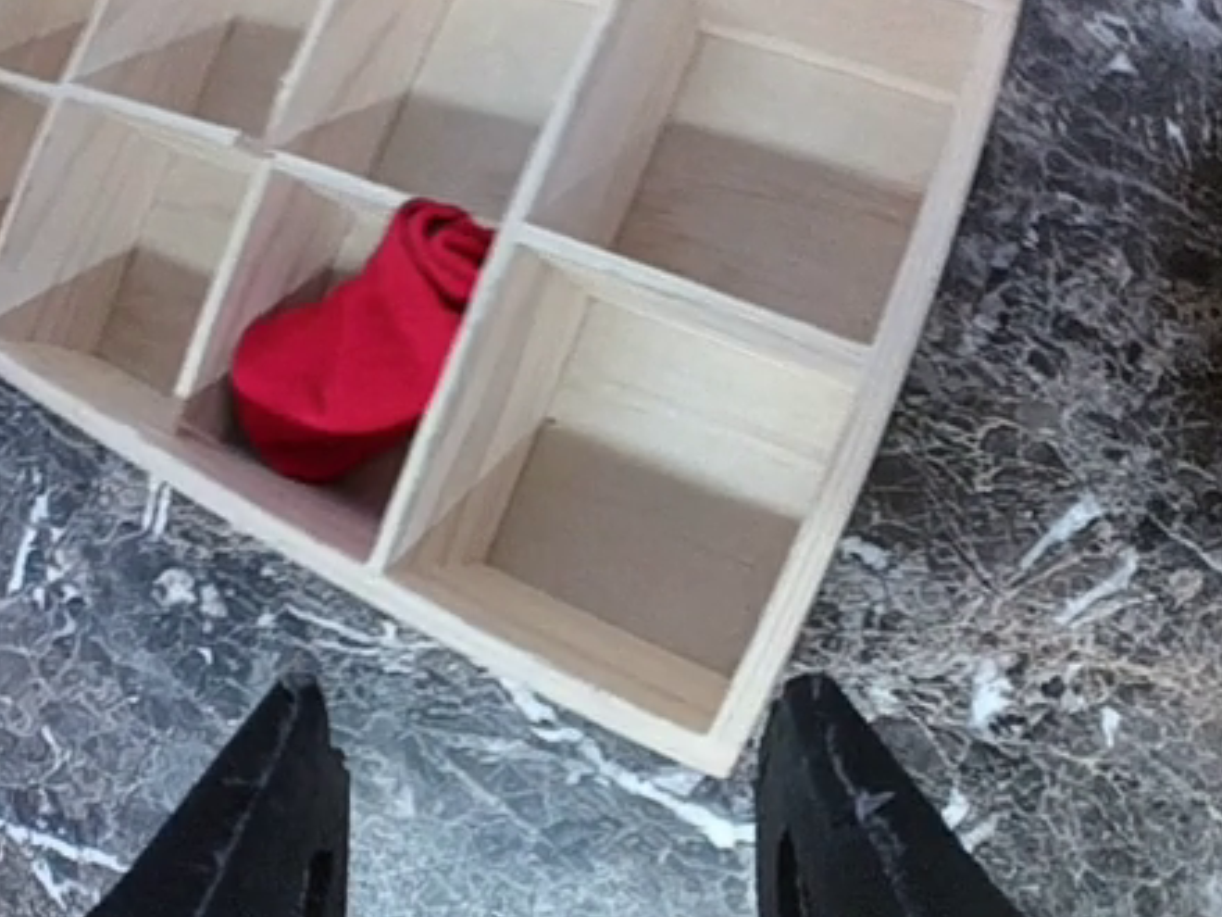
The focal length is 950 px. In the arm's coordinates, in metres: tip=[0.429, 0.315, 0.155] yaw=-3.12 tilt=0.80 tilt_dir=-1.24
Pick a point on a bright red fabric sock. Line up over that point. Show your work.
Bright red fabric sock: at (334, 376)
Where the gripper would land: (738, 609)
Gap right in the image ≈ -0.087 m
Gap up in the image ≈ 0.053 m
Image right, in the arm's axes = (cos(yaw), sin(yaw)) = (cos(-3.12), sin(-3.12)) = (-1.000, -0.022)
Image up, in the arm's axes = (-sin(yaw), cos(yaw)) = (0.022, -1.000)
Move = gap right · image right + gap up · image up = -0.087 · (-1.000, -0.022) + 0.053 · (0.022, -1.000) = (0.088, -0.051) m
New position = tip + move = (0.429, 0.315) + (0.088, -0.051) = (0.517, 0.264) m
Distance to move = √(0.088² + (-0.051)²) = 0.102 m
Lined up to begin with (within 0.02 m)? 0.102 ≥ 0.02, so no
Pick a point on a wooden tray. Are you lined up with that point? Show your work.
Wooden tray: at (712, 120)
Where the gripper would land: (738, 609)
Gap right in the image ≈ -0.002 m
Gap up in the image ≈ 0.118 m
Image right, in the arm's axes = (cos(yaw), sin(yaw)) = (cos(-3.12), sin(-3.12)) = (-1.000, -0.022)
Image up, in the arm's axes = (-sin(yaw), cos(yaw)) = (0.022, -1.000)
Move = gap right · image right + gap up · image up = -0.002 · (-1.000, -0.022) + 0.118 · (0.022, -1.000) = (0.005, -0.118) m
New position = tip + move = (0.429, 0.315) + (0.005, -0.118) = (0.434, 0.197) m
Distance to move = √(0.005² + (-0.118)²) = 0.118 m
Lined up (within 0.02 m)? 0.118 ≥ 0.02, so no
